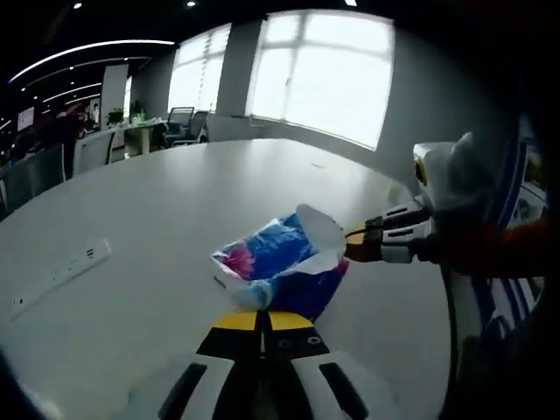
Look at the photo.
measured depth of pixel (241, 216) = 37.7 centimetres.
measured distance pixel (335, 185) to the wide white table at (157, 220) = 58.7 centimetres.
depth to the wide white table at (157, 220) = 31.8 centimetres.
